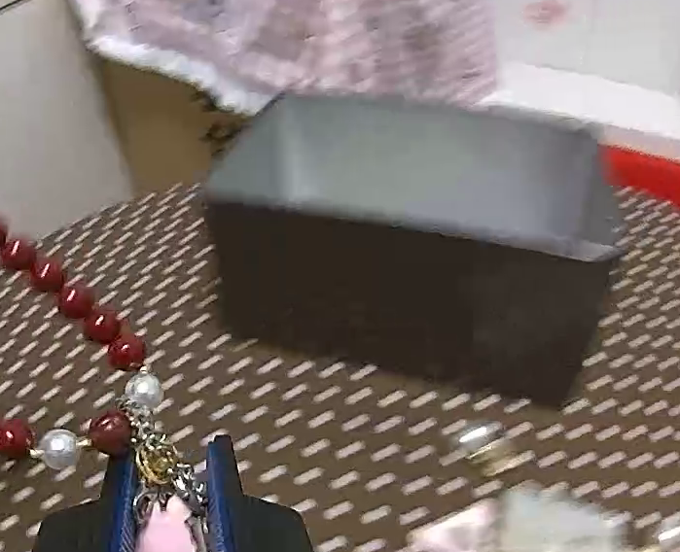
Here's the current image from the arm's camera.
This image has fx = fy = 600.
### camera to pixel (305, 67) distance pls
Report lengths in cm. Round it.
Approximately 76 cm

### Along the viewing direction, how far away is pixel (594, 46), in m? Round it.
Approximately 1.34 m

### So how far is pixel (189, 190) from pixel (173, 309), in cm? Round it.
Approximately 10 cm

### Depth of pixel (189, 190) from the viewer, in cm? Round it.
Approximately 33 cm

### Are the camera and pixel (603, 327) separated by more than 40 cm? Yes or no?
No

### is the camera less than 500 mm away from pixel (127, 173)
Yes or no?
No

